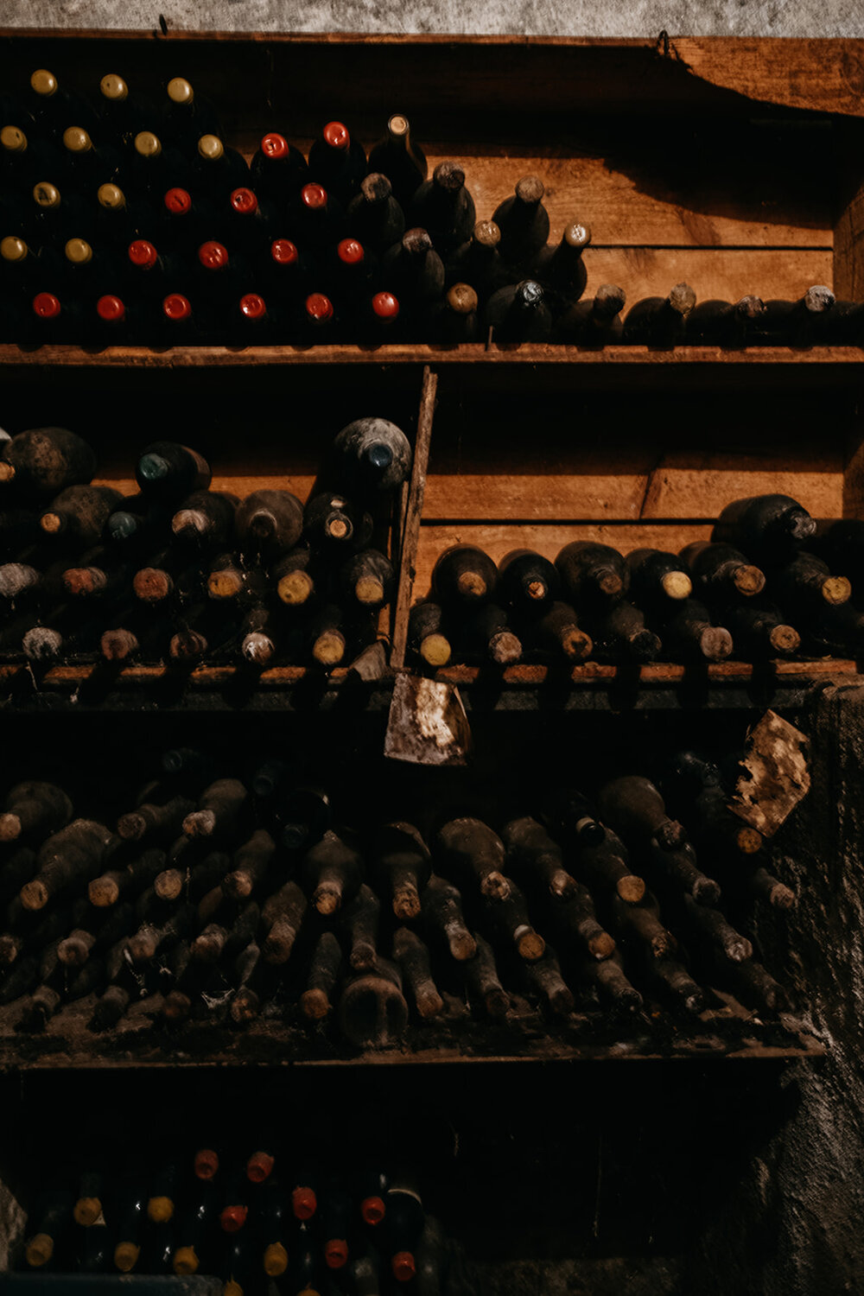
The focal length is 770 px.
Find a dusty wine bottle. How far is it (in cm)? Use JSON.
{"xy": [765, 528], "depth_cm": 94.4}
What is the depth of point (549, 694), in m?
0.872
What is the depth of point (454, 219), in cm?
90.8
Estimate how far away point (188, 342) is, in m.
0.895
